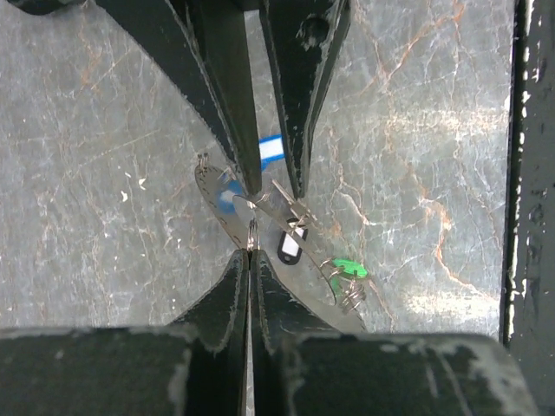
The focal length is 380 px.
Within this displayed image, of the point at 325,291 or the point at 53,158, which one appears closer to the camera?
the point at 325,291

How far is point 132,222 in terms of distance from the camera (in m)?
0.378

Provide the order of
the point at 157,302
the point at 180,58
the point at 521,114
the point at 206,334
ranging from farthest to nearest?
the point at 157,302 > the point at 521,114 > the point at 180,58 > the point at 206,334

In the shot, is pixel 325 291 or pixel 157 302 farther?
pixel 157 302

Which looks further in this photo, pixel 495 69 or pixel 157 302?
pixel 157 302

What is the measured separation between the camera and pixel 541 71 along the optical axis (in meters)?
0.308

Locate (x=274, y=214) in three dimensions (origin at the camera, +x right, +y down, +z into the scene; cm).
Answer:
(-0.3, 0.6, 35.0)

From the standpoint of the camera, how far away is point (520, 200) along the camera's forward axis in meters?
0.312

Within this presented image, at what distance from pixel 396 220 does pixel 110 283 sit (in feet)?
0.955

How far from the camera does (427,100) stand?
32.5 centimetres

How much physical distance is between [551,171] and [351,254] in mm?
169

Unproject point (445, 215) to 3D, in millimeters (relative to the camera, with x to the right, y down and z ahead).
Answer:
(140, 6, 323)

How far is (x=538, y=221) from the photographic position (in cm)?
31.0

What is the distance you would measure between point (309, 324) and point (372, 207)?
0.874ft

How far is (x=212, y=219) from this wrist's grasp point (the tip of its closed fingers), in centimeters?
21.9

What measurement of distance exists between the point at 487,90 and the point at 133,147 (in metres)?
0.327

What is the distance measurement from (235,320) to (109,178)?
1.145 ft

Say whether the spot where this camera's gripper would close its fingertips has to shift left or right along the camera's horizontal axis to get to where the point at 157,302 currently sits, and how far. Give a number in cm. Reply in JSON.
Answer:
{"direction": "left", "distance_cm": 11.1}

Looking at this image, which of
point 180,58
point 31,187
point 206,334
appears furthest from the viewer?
point 31,187

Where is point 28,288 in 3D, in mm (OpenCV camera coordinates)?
(-281, 90, 403)

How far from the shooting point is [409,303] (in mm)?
328

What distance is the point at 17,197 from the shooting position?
1.328 ft

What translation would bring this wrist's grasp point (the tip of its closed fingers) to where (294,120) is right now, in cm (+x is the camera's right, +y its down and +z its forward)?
(1.7, -4.9, -2.2)

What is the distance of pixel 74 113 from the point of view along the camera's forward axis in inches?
15.34

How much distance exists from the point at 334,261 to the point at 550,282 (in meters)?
0.169

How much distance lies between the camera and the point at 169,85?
1.210 feet

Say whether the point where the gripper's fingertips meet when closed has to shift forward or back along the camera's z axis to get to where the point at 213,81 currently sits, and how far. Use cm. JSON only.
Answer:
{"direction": "back", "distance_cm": 3.2}
